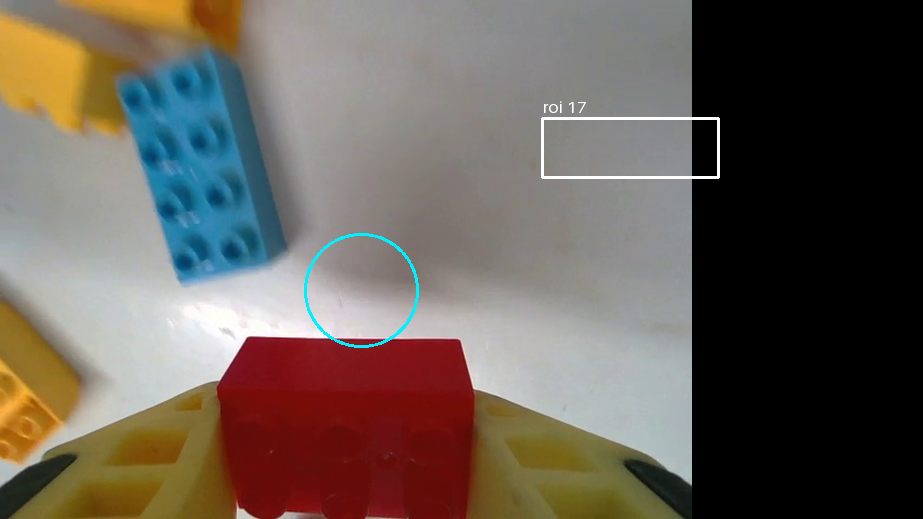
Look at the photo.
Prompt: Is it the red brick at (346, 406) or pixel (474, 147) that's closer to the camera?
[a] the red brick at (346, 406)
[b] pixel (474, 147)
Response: [a]

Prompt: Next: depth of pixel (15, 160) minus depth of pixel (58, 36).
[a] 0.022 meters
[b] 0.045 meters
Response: [b]

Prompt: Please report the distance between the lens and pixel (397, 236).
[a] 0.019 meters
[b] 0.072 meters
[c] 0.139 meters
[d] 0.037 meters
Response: [c]

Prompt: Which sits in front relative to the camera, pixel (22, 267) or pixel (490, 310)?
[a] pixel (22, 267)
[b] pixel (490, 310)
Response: [b]

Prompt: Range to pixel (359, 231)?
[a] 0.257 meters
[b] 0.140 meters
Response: [b]

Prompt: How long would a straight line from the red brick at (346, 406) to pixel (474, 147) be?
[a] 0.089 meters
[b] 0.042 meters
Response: [a]

